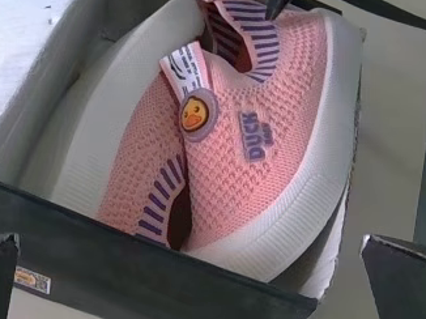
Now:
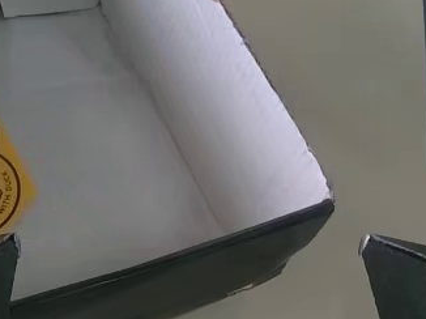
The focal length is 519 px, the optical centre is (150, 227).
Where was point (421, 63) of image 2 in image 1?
[416, 129]
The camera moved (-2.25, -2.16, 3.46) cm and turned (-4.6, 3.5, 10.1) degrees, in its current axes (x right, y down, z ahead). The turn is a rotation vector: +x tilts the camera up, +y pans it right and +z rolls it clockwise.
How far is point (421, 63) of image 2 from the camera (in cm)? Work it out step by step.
In image 1: (416, 129)
Lens distortion: too large to triangulate
Depth by eye ≈ 29.5 cm
